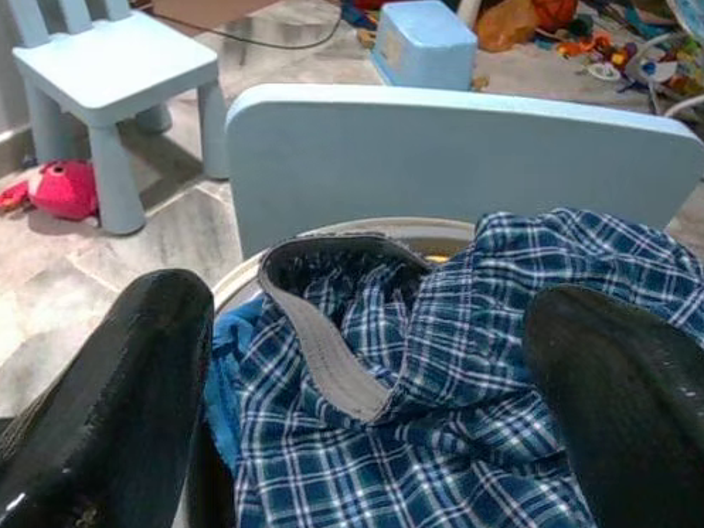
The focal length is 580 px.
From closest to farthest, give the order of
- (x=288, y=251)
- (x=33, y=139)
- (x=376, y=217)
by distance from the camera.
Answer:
(x=288, y=251), (x=376, y=217), (x=33, y=139)

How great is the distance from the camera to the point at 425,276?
30.8 centimetres

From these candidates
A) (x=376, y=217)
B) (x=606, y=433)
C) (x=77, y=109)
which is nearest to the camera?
(x=606, y=433)

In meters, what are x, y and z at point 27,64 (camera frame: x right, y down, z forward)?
(-0.552, -0.340, 0.971)

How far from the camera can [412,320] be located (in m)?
0.276

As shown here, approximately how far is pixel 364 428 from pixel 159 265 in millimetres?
876

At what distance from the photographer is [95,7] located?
108.4 centimetres

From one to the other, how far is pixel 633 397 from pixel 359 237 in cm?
25.8

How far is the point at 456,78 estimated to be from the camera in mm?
1523

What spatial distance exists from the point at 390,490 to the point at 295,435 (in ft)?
0.165

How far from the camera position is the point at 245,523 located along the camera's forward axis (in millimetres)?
238

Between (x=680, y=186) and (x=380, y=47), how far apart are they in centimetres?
126.5

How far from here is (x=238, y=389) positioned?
27.9 centimetres

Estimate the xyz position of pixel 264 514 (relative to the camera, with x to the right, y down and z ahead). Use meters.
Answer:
(-0.036, 0.104, 0.237)

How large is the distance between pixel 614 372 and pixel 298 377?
0.216 metres

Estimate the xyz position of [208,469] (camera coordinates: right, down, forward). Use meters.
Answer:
(-0.068, 0.097, 0.271)

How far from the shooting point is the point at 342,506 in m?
0.234

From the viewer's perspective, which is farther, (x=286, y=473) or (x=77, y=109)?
(x=77, y=109)

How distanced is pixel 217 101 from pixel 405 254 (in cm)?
87.9

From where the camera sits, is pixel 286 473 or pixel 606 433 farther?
pixel 286 473

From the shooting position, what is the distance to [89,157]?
1.133 meters

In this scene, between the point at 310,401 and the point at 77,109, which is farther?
the point at 77,109

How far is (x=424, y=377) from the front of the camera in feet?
0.789
